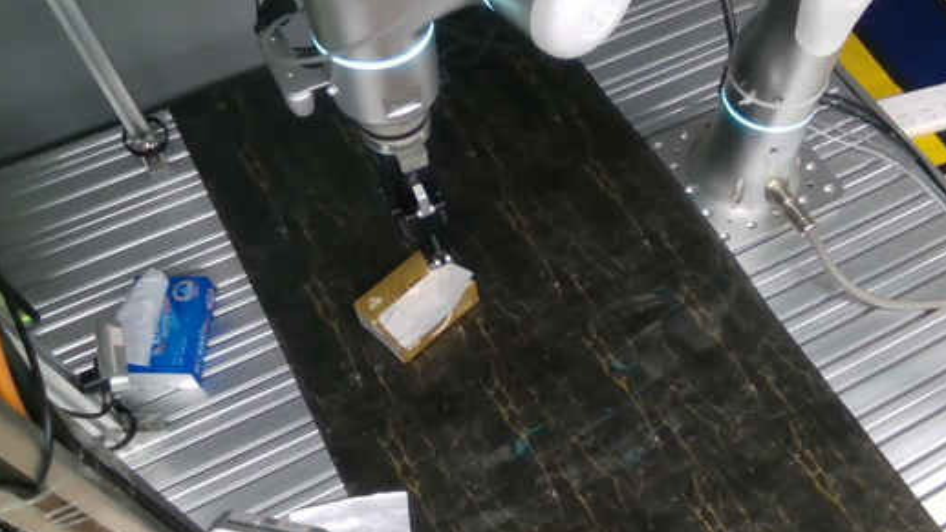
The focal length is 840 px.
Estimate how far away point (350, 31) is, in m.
0.646
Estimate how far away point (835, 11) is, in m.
0.901
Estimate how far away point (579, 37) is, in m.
0.642
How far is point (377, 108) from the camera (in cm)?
72.4
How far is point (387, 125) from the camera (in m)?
0.742
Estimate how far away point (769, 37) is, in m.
0.971
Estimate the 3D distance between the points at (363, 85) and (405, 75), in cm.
3.6
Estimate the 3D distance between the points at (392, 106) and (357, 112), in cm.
3.3
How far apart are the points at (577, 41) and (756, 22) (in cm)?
42.9
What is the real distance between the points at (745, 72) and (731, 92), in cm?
5.1
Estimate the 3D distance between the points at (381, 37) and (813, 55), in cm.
54.0
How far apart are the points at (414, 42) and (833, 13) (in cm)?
47.9
